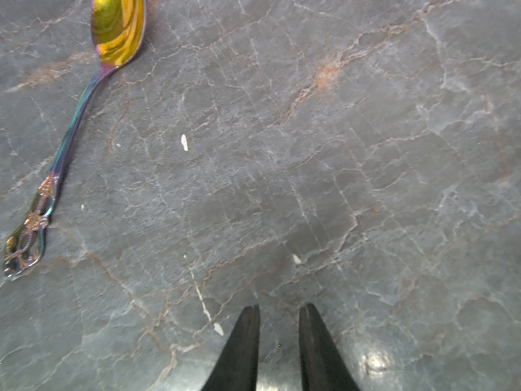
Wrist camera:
Shift needed to aim at the spoon at [118, 5], excluding any forward motion? Roughly is fine. Say it as you would aloud.
nine centimetres left, eleven centimetres up
How far ahead of the fingertips is the spoon at [118, 5], measured along the gripper's pointing direction? Roughly is fine. Say it as you would aloud.
nine centimetres
